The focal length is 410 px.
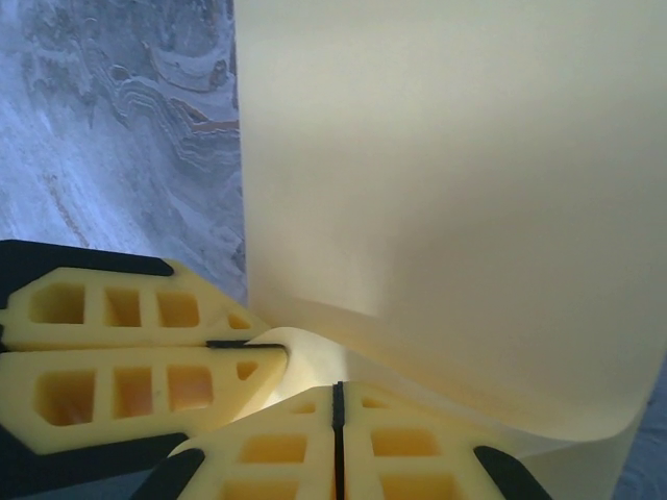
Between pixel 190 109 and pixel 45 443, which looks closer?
pixel 45 443

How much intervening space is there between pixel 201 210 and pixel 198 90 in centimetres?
3.7

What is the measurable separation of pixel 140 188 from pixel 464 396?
0.141 m

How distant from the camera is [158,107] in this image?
0.139 metres

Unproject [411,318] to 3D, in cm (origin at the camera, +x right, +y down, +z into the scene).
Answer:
(1.6, 1.4, 8.7)

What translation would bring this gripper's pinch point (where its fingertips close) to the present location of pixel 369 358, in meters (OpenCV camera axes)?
(0.007, -0.009, 0.005)

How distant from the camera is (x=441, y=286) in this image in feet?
0.264

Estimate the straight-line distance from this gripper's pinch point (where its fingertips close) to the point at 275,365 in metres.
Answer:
0.022

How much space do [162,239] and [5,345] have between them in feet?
0.273

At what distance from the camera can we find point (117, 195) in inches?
7.00

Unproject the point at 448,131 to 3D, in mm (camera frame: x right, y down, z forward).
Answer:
(20, -21, 73)

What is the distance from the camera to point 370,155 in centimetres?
8.5

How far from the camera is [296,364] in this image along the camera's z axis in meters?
0.111

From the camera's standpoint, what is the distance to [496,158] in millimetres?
68

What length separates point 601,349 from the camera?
6.4 cm

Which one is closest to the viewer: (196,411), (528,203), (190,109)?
(528,203)

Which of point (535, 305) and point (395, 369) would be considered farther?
point (395, 369)

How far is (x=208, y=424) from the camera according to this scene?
86 mm

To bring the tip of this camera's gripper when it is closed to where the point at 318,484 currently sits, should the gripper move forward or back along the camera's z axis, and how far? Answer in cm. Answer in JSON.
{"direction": "back", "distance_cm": 4.0}

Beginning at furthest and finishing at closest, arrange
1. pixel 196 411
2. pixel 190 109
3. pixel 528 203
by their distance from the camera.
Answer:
1. pixel 190 109
2. pixel 196 411
3. pixel 528 203

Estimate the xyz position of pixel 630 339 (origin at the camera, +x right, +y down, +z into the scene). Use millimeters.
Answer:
(45, 13, 61)

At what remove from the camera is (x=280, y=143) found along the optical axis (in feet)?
0.336

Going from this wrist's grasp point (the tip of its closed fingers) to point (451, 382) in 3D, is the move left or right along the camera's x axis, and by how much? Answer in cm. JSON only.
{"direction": "right", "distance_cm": 2.3}

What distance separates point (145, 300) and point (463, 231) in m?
0.075

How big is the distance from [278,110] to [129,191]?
99 mm

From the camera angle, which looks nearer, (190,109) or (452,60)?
(452,60)

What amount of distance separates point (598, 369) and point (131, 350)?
89 mm
